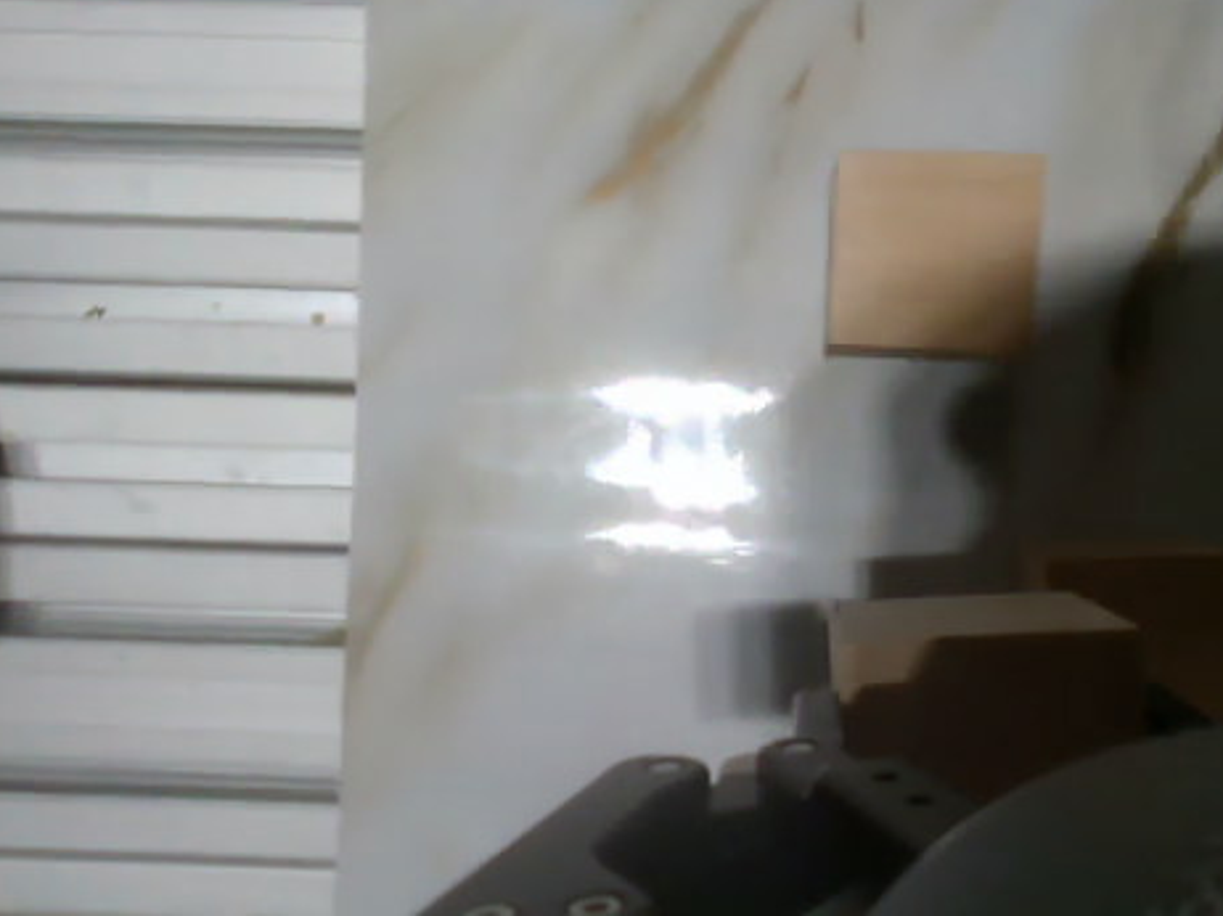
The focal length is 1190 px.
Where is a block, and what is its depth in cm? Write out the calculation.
Pixel: (933, 210)
Edges: (833, 248), (1037, 257)
Size in the image = sqrt((1037 - 833)^2 + (257 - 248)^2) = 204 px
Physical size ≈ 4.9 cm
Distance = focal length * physical size / size in the image = 1190 * 4.9 / 204 = 28.6 cm
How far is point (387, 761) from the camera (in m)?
0.341
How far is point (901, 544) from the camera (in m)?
0.339
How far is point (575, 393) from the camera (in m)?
0.338
